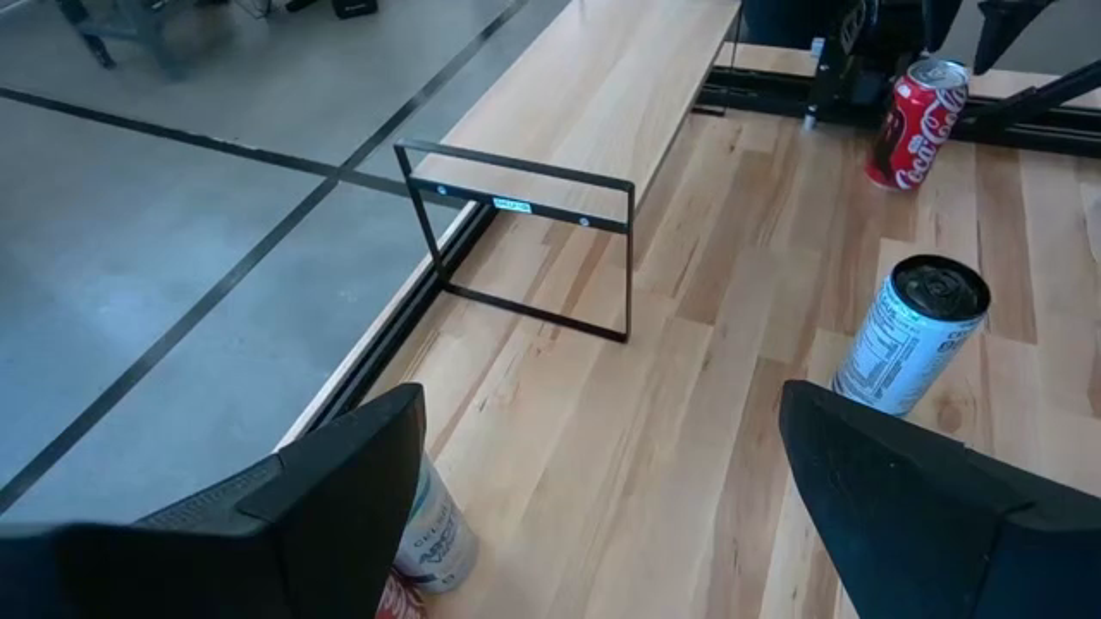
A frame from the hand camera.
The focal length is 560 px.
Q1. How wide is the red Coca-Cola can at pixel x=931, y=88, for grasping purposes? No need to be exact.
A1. 0.06 metres

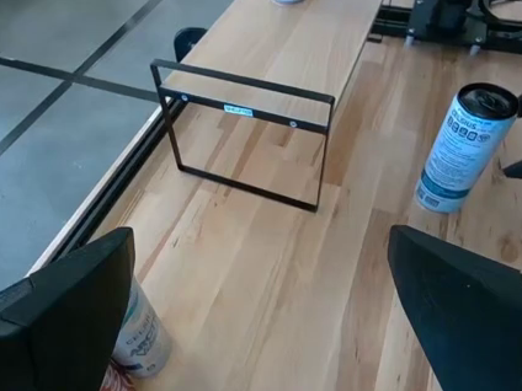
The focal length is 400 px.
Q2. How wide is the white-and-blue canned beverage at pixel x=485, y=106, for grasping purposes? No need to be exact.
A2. 0.06 metres

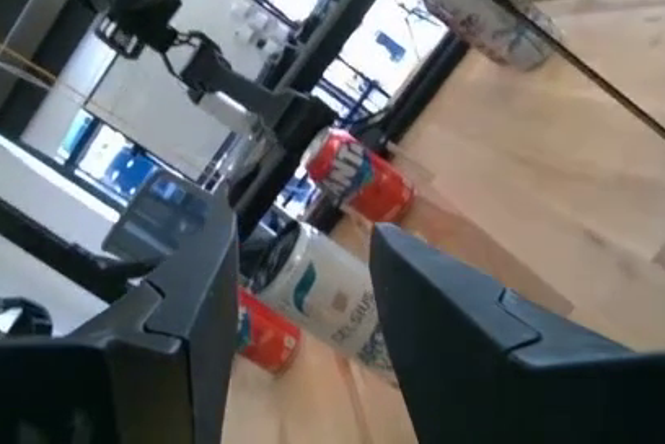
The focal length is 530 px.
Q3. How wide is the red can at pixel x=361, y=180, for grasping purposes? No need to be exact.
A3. 0.06 metres

